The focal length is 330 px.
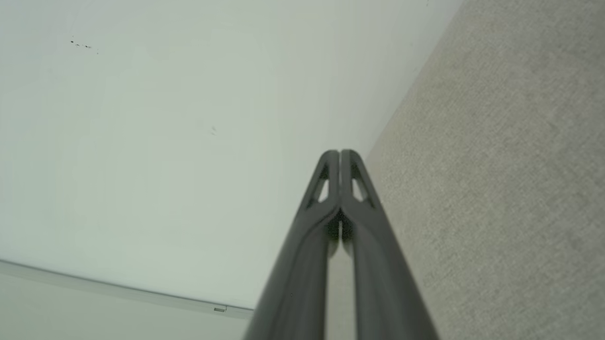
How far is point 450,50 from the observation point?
30.8 cm

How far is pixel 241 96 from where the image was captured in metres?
0.606

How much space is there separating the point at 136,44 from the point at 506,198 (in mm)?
573

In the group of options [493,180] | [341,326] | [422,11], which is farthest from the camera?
[422,11]

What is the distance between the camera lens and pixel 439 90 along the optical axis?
303 mm

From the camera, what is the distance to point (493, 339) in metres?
0.171

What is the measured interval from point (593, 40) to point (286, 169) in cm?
58.9

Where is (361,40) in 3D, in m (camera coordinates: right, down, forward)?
(0.101, -0.225, 0.535)

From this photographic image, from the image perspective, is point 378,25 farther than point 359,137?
No

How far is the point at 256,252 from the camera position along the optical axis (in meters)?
0.871

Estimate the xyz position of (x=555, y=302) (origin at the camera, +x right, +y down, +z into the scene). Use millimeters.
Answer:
(118, 63, 143)

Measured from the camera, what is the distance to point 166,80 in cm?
57.9

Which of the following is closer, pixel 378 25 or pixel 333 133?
pixel 378 25

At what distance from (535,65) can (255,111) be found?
0.502 metres

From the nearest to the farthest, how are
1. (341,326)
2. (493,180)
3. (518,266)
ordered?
(518,266), (493,180), (341,326)

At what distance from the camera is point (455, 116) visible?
0.856 ft

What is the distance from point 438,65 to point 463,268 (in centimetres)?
21.8

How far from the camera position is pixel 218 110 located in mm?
618

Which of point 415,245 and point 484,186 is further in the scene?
point 415,245

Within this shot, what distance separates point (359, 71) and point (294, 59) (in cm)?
11.7

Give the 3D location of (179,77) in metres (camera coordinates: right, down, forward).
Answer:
(-0.216, -0.163, 0.578)

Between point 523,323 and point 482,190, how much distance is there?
3.16 inches

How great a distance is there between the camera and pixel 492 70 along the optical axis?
22.9 cm
